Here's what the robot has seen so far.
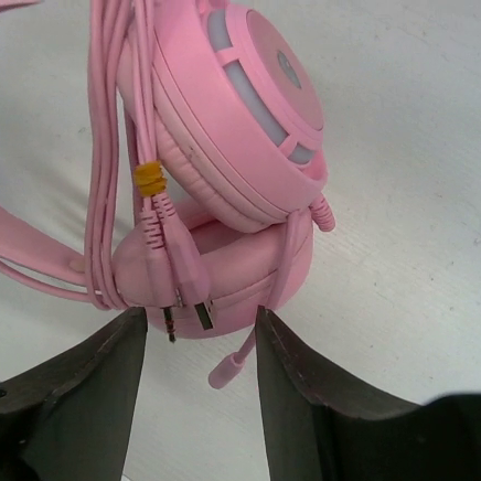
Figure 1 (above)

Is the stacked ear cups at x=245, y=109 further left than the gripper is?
Nope.
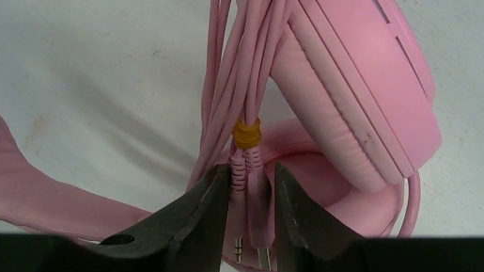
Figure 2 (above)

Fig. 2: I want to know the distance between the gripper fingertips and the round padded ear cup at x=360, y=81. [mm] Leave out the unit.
56
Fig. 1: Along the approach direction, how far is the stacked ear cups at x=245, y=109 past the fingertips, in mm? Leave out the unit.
55
